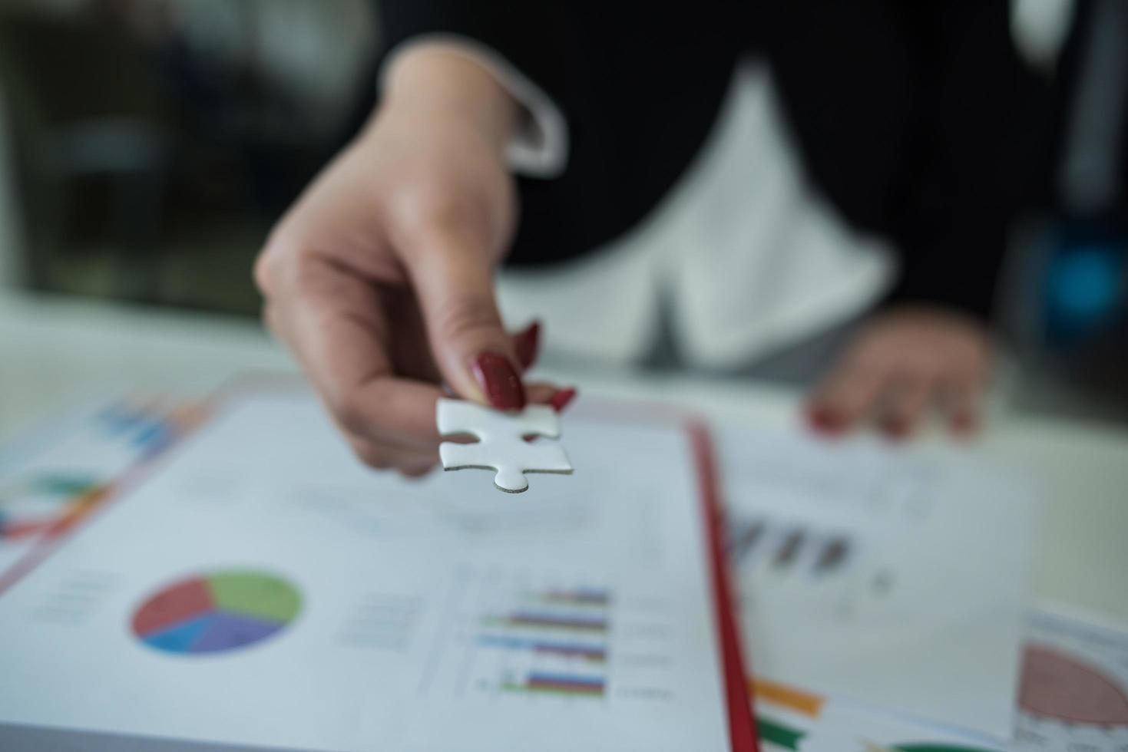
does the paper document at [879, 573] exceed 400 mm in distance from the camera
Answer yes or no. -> Yes.
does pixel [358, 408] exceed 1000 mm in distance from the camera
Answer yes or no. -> No.
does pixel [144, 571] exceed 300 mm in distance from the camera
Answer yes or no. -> Yes.
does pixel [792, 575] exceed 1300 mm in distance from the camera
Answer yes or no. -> No.
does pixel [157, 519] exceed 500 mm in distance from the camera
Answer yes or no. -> Yes.
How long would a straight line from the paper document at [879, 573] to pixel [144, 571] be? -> 431 mm.
